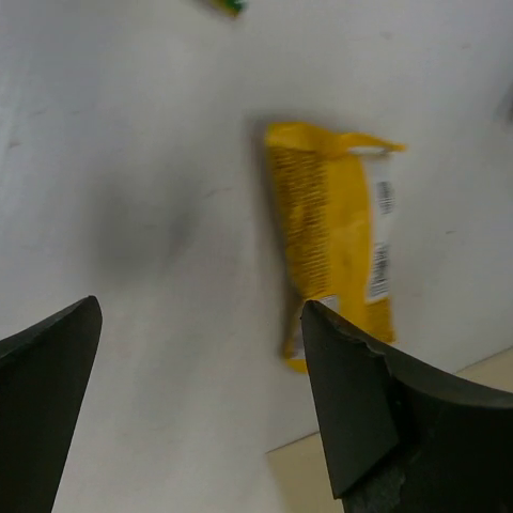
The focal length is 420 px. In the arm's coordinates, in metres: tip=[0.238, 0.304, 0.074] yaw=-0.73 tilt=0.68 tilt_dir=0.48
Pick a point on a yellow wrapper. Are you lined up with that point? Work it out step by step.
Yellow wrapper: pixel (335, 241)
Spot straight below the gripper: (172, 268)
Gap right in the picture ≈ 0.067 m
Gap up in the picture ≈ 0.017 m
Picture right, in the arm's axes = (cos(yaw), sin(yaw)) = (cos(-0.73), sin(-0.73)) = (0.745, -0.667)
Picture up, in the arm's axes = (-sin(yaw), cos(yaw)) = (0.667, 0.745)
Move = gap right · picture right + gap up · picture up = 0.067 · (0.745, -0.667) + 0.017 · (0.667, 0.745) = (0.061, -0.032) m
Goal = tip + move = (0.238, 0.304) + (0.061, -0.032) = (0.299, 0.272) m
Length of the move = √(0.061² + (-0.032)²) = 0.069 m
Lined up (within 0.02 m)? 0.069 ≥ 0.02, so no
